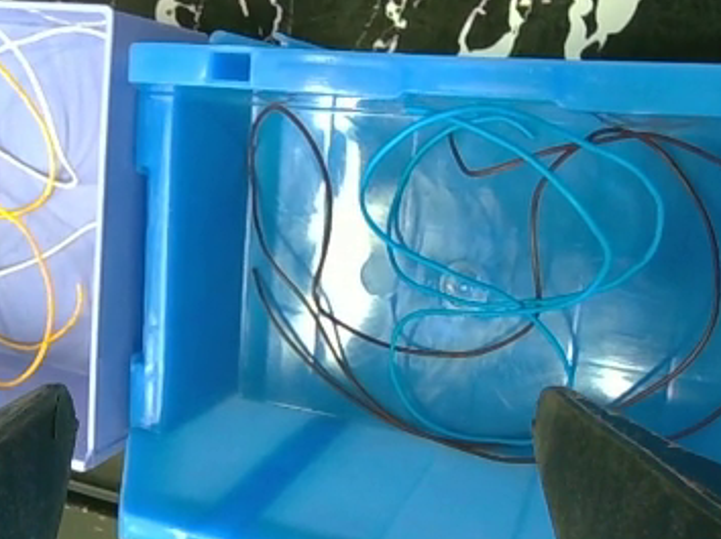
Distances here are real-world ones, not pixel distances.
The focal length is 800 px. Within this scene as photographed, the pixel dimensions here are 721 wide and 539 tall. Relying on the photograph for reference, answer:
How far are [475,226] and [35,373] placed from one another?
214 mm

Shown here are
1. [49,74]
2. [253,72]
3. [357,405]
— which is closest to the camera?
[253,72]

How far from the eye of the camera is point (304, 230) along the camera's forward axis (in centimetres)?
32.5

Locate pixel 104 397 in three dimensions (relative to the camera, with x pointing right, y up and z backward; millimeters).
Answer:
(-96, -48, -293)

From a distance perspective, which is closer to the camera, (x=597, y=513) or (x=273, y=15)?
(x=597, y=513)

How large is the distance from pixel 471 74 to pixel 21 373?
268mm

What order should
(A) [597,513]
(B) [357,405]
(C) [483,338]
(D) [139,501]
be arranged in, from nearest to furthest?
(A) [597,513], (D) [139,501], (C) [483,338], (B) [357,405]

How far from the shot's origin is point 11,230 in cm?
37.3

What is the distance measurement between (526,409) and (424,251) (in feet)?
0.235

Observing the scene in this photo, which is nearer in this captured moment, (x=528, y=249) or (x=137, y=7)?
(x=528, y=249)

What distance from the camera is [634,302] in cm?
28.8

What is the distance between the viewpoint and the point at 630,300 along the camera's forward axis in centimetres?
28.9

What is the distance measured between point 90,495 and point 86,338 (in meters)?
0.085

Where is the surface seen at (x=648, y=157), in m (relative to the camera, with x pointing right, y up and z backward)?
(0.097, 0.038, -0.278)

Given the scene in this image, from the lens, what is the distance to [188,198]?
0.964ft

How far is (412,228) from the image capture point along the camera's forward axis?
0.310m

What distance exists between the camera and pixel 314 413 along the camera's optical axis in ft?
1.090

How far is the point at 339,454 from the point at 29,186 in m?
0.195

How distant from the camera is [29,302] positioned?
1.228 ft

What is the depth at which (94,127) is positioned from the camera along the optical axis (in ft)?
1.144

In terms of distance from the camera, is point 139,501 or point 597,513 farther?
point 139,501

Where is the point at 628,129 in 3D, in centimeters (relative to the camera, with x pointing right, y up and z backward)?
(8.9, 4.7, -27.5)

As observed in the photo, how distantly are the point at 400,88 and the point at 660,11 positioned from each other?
0.429 feet
